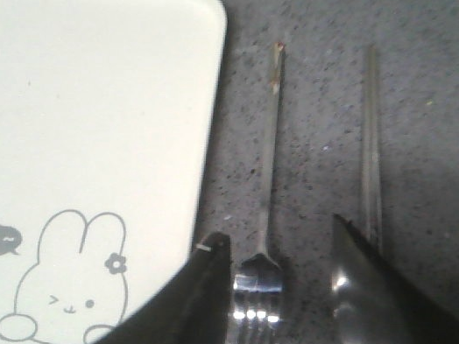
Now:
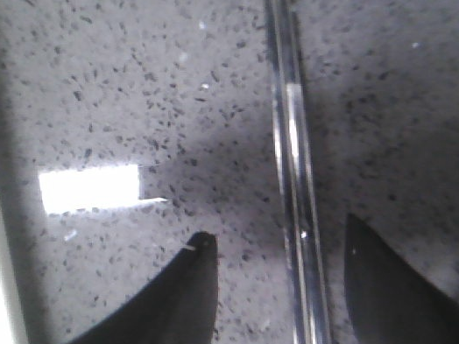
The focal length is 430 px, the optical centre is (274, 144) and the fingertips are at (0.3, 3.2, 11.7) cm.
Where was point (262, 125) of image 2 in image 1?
[353, 174]
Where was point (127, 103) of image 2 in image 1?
[280, 149]
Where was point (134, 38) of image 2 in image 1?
[292, 119]
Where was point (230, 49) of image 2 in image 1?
[341, 132]
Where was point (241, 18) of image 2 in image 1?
[349, 119]
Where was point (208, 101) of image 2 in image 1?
[324, 156]
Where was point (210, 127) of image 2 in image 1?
[323, 170]
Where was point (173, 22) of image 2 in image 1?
[314, 115]
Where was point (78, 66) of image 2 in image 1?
[260, 127]
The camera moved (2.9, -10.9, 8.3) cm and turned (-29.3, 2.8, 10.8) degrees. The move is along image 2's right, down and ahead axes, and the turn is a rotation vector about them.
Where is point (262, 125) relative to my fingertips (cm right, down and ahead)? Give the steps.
In image 1: (353, 174)
Lens distortion: small
Without the rotation = (353, 174) rotated by (29.3, -2.8, -10.8) degrees = (321, -73)
Parallax in y = -73 - 125 = -198 px
Pixels from centre = -73 - 144 = -217 px
Depth = (focal length * move down - pixels from centre * move ahead) / parallax = (430 * (-10.9) - (-217) * 8.3) / (-198) = (-4687 - (-1801.1)) / (-198) = -2885.9 / (-198) = 14.6 cm
Right of the camera = (x - centre x) * depth / focal length = (262 - 274) * 14.6 / 430 = -0.4 cm
Down from the camera = (y - centre y) * depth / focal length = (125 - 144) * 14.6 / 430 = -0.6 cm
From the fingertips = (right, down, depth) - fingertips = (-0.4, -0.6, 14.6) - (0.3, 3.2, 11.7) = (-0.7, -3.8, 2.9) cm
If I closed now, would that point be between the fingertips? no
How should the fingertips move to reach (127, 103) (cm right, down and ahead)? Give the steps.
In image 1: (280, 149)
Lens distortion: small
Without the rotation = (280, 149) rotated by (29.3, -2.8, -10.8) degrees = (236, -89)
Parallax in y = -89 - 103 = -192 px
Pixels from centre = -89 - 144 = -233 px
Depth = (focal length * move down - pixels from centre * move ahead) / parallax = (430 * (-10.9) - (-233) * 8.3) / (-192) = (-4687 - (-1933.9)) / (-192) = -2753.1 / (-192) = 14.3 cm
Right of the camera = (x - centre x) * depth / focal length = (127 - 274) * 14.3 / 430 = -4.9 cm
Down from the camera = (y - centre y) * depth / focal length = (103 - 144) * 14.3 / 430 = -1.4 cm
From the fingertips = (right, down, depth) - fingertips = (-4.9, -1.4, 14.3) - (0.3, 3.2, 11.7) = (-5.2, -4.6, 2.6) cm
If I closed now, would that point be between the fingertips? no
